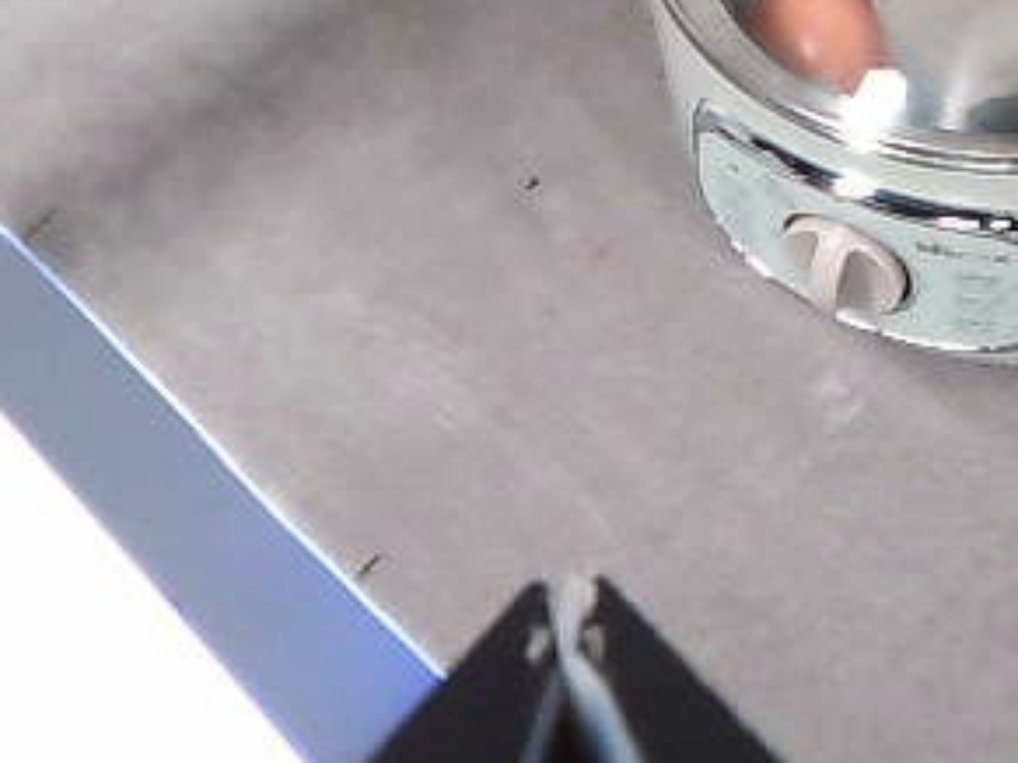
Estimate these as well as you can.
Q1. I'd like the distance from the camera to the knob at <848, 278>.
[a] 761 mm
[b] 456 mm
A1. b

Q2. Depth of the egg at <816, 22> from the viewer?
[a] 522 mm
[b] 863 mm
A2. a

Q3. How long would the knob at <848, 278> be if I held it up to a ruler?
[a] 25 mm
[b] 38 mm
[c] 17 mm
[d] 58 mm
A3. b

